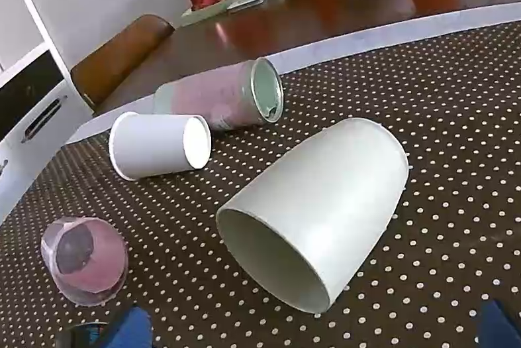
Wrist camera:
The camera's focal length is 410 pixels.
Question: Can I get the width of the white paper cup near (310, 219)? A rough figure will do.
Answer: The white paper cup near (310, 219) is approximately 71 millimetres in width.

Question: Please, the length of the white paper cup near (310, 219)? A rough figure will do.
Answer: Along its longest axis, the white paper cup near (310, 219) measures 123 millimetres.

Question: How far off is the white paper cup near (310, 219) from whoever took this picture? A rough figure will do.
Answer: The white paper cup near (310, 219) appears at a camera distance of 192 millimetres.

